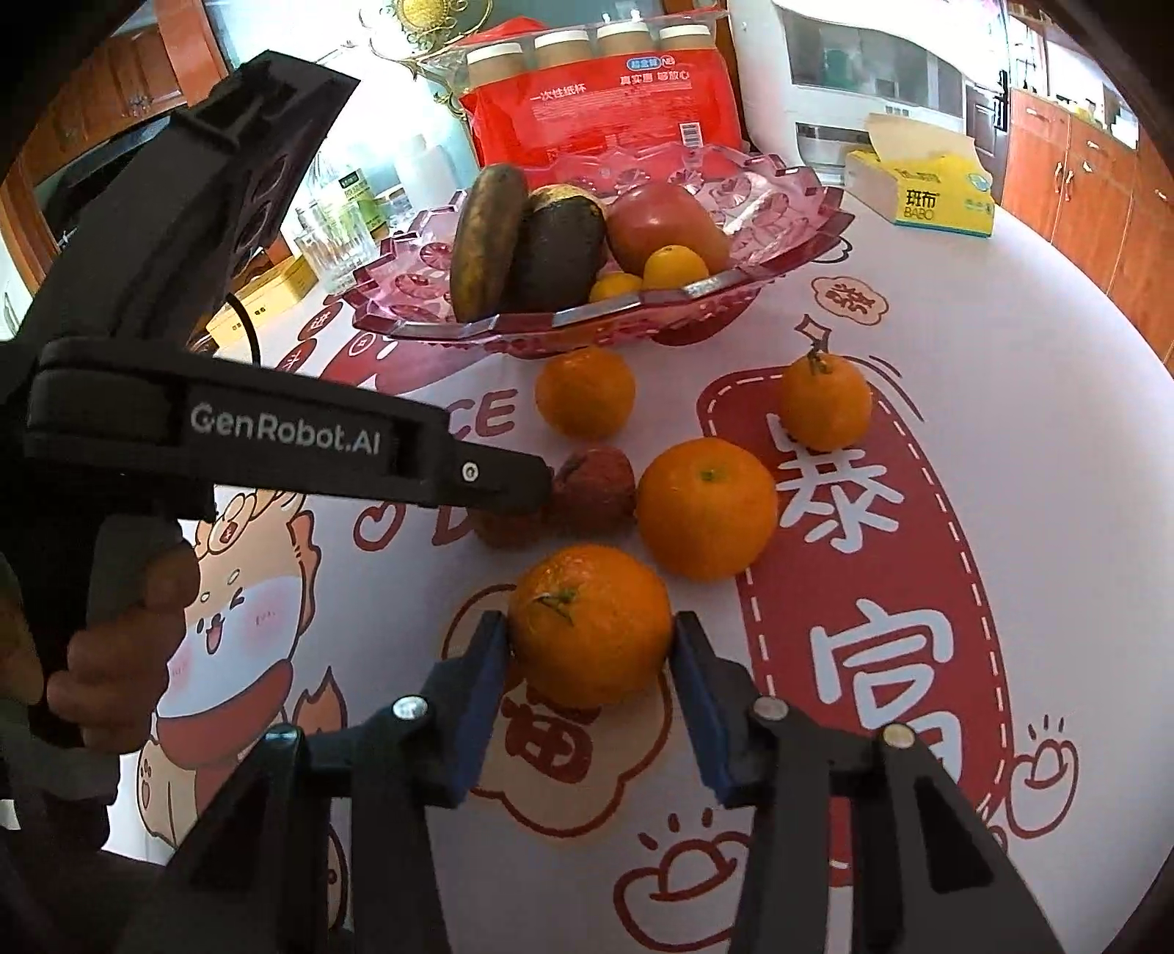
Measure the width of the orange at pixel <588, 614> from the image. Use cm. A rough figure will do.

4 cm

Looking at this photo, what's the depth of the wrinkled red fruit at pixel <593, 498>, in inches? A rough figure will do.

6 in

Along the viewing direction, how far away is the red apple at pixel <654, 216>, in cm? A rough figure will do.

19 cm

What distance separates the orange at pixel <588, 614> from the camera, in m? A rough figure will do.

0.10 m

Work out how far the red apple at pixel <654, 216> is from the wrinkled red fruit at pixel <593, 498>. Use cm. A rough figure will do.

15 cm

